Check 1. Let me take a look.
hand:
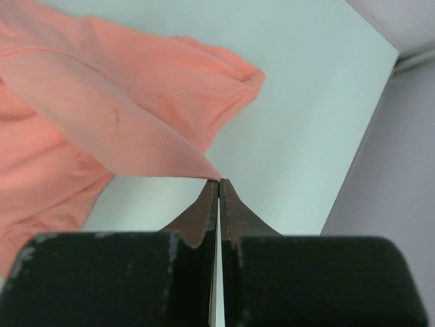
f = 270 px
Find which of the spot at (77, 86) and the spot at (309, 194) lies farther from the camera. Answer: The spot at (309, 194)
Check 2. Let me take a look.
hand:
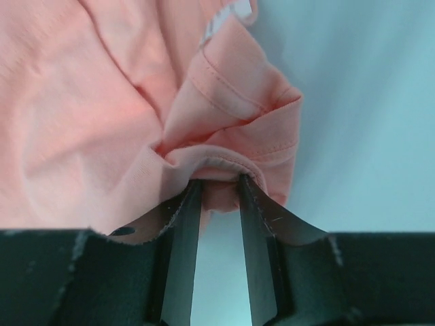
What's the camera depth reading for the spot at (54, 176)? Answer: About 17.4 cm
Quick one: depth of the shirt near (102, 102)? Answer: About 16.8 cm
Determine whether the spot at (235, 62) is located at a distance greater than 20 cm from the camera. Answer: Nope
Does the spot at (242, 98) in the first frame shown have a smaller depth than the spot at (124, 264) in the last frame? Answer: Nope
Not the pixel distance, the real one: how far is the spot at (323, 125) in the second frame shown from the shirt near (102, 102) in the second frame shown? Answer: About 14.0 cm
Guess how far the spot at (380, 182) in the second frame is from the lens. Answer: About 15.9 cm
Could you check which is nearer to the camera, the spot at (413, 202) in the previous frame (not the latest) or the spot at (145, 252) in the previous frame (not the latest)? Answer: The spot at (145, 252) in the previous frame (not the latest)
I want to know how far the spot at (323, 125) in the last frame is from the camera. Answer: About 16.0 cm
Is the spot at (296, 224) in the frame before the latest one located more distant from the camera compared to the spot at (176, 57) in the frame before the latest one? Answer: Yep
